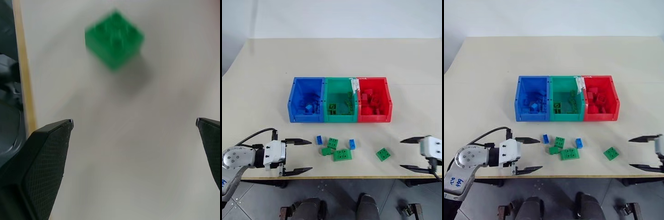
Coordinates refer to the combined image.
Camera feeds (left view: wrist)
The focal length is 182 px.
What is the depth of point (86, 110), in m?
0.14
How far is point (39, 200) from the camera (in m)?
0.06
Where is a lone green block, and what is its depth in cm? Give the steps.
Location: (114, 40)
Opposite edges: (95, 23), (132, 56)
Apparent size = sqrt((132 - 95)**2 + (56 - 23)**2) = 50 px
Real size ~ 4.1 cm
Depth = focal length * real size / apparent size = 182 * 4.1 / 50 = 14.9 cm
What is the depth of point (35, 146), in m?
0.07
